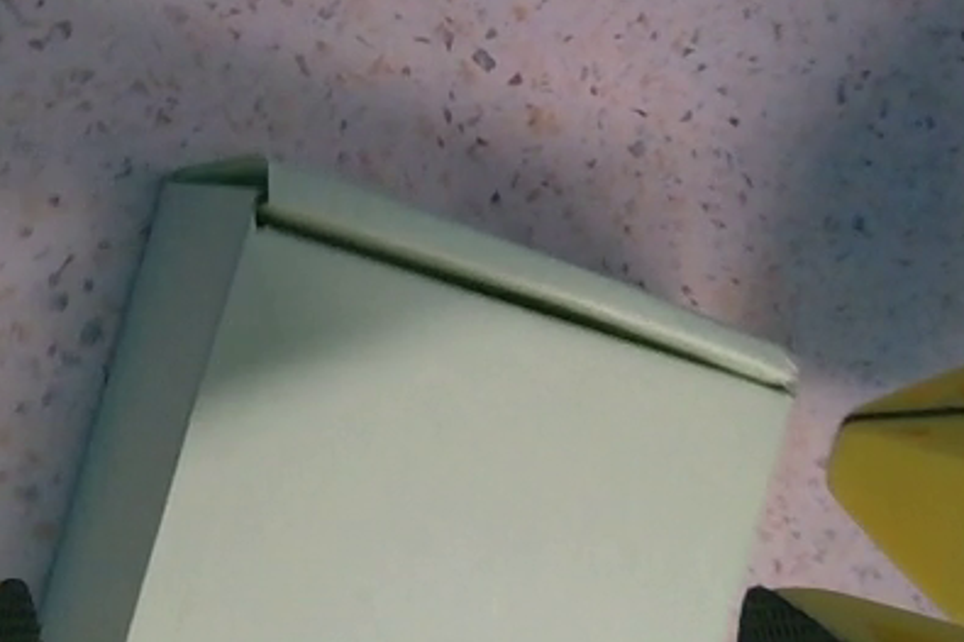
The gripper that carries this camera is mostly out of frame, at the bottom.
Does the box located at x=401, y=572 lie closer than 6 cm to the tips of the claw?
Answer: Yep
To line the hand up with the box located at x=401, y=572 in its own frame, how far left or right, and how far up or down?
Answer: 0.2 cm to the right, then 2.3 cm down
